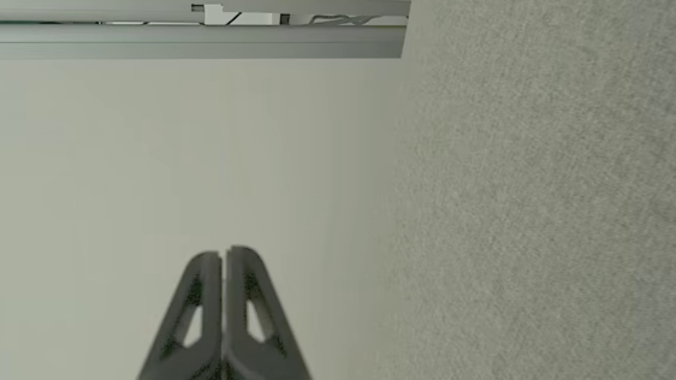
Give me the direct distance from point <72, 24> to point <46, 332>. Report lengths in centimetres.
43.5
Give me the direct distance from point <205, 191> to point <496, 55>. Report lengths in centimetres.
51.4
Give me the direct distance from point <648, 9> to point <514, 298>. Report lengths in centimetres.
12.0
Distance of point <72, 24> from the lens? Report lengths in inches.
25.1
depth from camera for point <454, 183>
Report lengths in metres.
0.332
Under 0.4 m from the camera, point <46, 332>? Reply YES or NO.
NO
